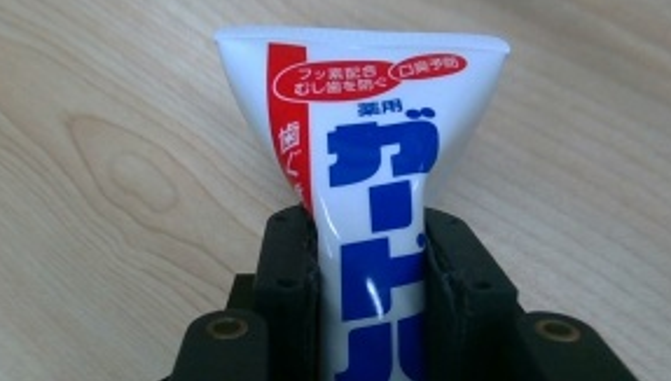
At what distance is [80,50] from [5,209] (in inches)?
2.17

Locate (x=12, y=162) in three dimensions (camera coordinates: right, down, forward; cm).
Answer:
(-10.1, -0.9, 15.5)

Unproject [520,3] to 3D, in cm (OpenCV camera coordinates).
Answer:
(5.4, -5.5, 15.3)

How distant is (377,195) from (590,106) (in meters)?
0.090

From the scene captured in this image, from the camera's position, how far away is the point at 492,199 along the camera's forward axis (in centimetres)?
14.2

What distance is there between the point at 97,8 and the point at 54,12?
14mm

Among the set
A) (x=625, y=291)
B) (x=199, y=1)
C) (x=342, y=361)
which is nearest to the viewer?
(x=342, y=361)

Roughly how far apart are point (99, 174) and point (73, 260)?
27mm

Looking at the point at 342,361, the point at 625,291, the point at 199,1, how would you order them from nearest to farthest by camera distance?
the point at 342,361 → the point at 625,291 → the point at 199,1

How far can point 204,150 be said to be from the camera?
0.496 ft

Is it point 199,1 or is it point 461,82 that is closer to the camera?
point 461,82

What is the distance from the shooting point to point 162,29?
16.0cm

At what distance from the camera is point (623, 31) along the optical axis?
5.86 inches

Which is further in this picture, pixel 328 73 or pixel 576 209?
pixel 576 209

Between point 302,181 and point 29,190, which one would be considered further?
point 29,190

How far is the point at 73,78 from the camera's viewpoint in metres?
0.159

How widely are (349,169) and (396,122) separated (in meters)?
0.012

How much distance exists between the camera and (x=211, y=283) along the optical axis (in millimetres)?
143

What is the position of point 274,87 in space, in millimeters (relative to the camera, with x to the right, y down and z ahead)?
(-11, -19, 93)

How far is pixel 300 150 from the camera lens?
90mm

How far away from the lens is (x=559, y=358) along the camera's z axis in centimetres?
6.2

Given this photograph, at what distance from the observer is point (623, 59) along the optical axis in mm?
147
